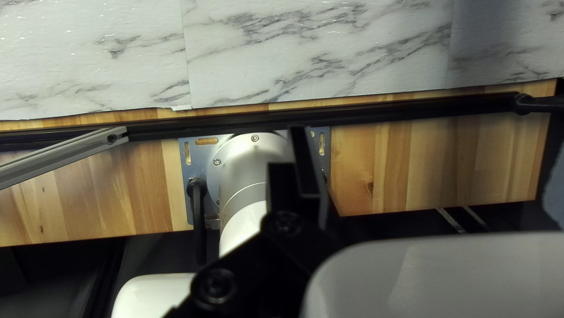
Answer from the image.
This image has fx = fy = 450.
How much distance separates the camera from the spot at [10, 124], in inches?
That's 19.7 inches.

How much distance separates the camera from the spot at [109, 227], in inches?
That's 22.8 inches.

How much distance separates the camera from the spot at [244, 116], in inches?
That's 21.2 inches.

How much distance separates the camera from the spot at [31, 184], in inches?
That's 21.3 inches.

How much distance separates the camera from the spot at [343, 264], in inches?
That's 3.1 inches.

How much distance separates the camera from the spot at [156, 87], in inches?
That's 20.0 inches.

